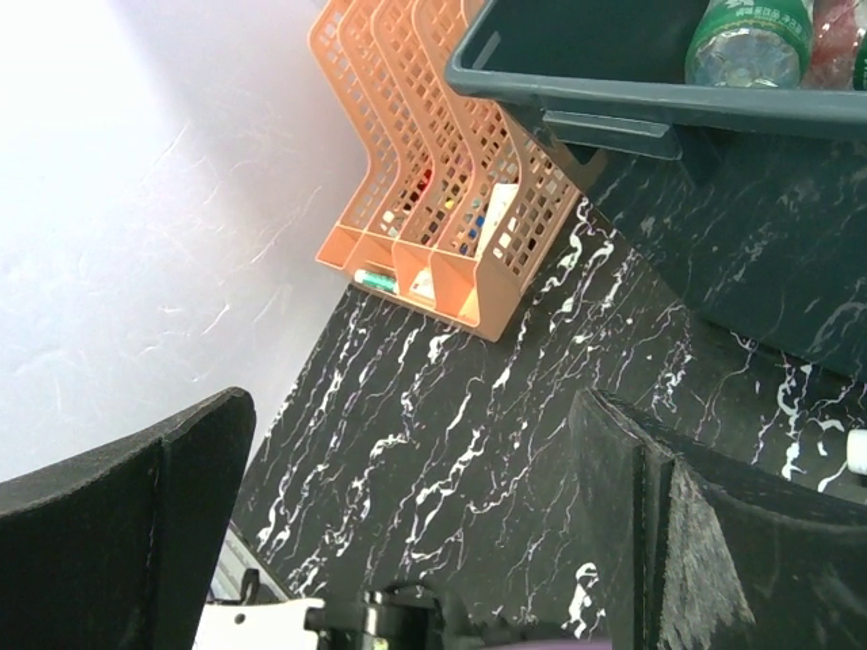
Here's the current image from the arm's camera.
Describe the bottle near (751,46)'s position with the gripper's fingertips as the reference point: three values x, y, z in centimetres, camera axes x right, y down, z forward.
(17.9, -17.4, 17.2)
